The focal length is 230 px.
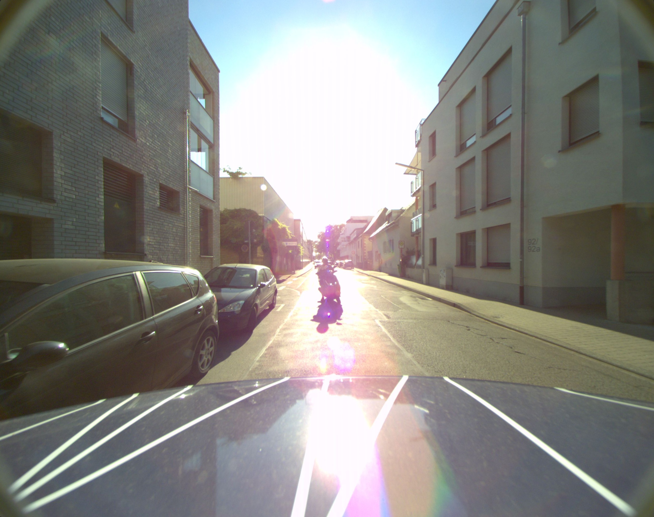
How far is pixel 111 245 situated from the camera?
572 centimetres

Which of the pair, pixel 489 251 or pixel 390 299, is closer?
pixel 489 251

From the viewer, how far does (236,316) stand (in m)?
4.75

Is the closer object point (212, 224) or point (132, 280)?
point (132, 280)

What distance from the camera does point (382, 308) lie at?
8902 millimetres

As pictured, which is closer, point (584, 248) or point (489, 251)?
point (584, 248)

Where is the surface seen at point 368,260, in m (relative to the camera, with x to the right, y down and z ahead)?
(6.66, -0.07, 37.87)

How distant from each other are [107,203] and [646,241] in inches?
589

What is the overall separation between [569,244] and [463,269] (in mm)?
4329

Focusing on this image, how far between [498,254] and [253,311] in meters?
8.91

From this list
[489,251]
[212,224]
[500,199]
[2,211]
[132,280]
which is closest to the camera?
[132,280]

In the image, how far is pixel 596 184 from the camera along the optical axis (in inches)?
213

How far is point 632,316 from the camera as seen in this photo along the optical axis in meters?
5.13

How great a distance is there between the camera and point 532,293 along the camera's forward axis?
7035 mm

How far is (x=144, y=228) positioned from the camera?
21.5 ft

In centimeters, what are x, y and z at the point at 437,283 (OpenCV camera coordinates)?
(602, 124, 1271)

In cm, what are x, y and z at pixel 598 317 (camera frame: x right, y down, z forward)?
(773, 161, 657)

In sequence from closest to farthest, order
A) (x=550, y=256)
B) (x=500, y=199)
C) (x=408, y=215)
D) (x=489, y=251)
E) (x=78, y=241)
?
(x=78, y=241) → (x=550, y=256) → (x=500, y=199) → (x=489, y=251) → (x=408, y=215)

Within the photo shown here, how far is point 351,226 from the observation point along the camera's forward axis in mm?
72353

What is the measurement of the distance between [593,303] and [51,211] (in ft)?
44.1

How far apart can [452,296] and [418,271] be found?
5267 mm

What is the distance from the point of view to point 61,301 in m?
1.69

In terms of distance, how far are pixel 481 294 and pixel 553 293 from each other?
259 cm
